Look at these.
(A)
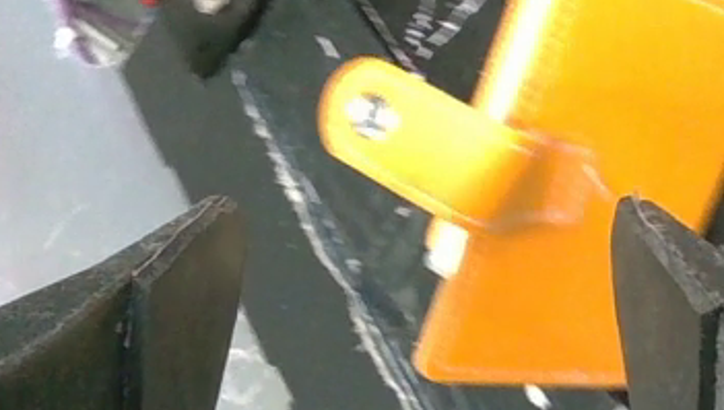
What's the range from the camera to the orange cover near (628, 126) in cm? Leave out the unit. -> 20.8
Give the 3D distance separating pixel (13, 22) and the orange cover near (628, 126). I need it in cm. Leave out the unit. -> 41.1
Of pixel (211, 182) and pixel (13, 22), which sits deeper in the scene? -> pixel (13, 22)
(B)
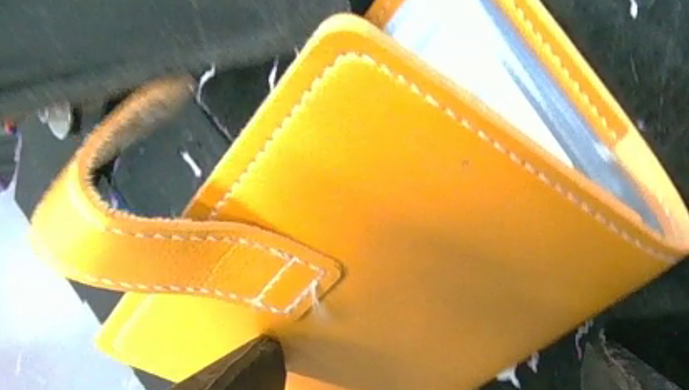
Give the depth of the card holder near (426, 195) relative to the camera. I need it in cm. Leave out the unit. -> 11.7
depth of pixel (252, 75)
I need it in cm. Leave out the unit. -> 21.2
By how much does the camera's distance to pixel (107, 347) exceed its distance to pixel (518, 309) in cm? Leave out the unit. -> 2.0
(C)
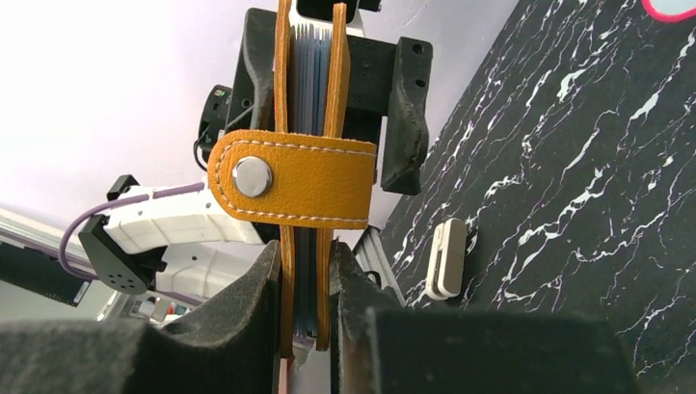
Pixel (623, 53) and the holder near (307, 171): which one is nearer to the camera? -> holder near (307, 171)
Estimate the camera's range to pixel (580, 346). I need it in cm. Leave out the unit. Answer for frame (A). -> 22.7
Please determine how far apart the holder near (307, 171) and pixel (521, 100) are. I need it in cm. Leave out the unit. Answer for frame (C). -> 54.1
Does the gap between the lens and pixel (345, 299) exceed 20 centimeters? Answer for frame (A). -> yes
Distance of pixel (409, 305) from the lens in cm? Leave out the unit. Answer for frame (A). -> 31.0
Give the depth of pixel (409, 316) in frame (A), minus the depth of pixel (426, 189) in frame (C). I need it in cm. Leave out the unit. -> -40.9
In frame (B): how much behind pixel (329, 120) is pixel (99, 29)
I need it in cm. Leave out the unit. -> 2.2
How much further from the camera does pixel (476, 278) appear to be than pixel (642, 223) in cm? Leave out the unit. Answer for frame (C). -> 15.5
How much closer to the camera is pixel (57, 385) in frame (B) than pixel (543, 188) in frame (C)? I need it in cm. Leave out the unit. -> 10.0
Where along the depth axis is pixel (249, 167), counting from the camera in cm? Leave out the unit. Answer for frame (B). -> 11.6
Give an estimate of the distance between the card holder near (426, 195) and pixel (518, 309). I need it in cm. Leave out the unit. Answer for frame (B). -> 3.3
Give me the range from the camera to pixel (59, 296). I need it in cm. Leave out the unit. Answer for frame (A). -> 10.6
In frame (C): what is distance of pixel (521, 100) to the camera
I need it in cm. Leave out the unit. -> 57.5
